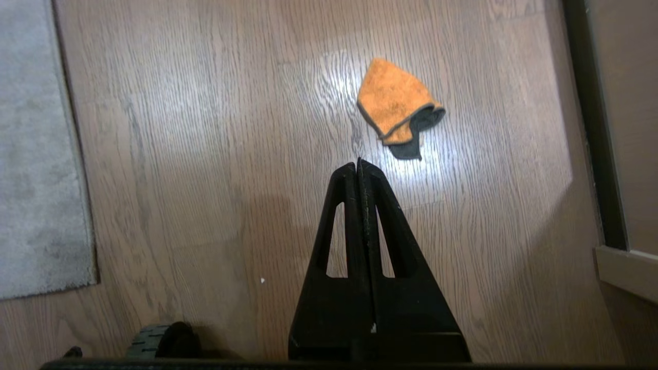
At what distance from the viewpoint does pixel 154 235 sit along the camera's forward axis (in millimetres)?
612

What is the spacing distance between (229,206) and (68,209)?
30.1cm

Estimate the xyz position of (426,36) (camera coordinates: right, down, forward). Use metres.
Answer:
(0.183, -0.261, 0.598)

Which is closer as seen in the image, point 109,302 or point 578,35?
point 578,35

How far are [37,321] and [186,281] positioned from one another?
30.5 centimetres

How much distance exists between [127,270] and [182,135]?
0.28m

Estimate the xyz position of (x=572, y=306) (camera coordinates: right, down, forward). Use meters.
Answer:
(0.440, 0.226, 0.568)

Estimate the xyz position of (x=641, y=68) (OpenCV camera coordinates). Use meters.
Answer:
(0.450, -0.157, 0.457)

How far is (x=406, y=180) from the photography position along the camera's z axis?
0.59 metres

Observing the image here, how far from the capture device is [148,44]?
24.31 inches

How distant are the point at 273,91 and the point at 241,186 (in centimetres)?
18.3

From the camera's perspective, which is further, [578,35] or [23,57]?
[23,57]

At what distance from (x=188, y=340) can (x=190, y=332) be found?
25 mm

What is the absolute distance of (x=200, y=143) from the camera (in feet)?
2.00

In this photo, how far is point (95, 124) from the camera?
2.030ft

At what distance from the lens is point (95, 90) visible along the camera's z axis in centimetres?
62.0

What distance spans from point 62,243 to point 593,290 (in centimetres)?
96.3

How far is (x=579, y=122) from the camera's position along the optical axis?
1.862 ft

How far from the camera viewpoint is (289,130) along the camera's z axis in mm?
602

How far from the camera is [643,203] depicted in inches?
18.99
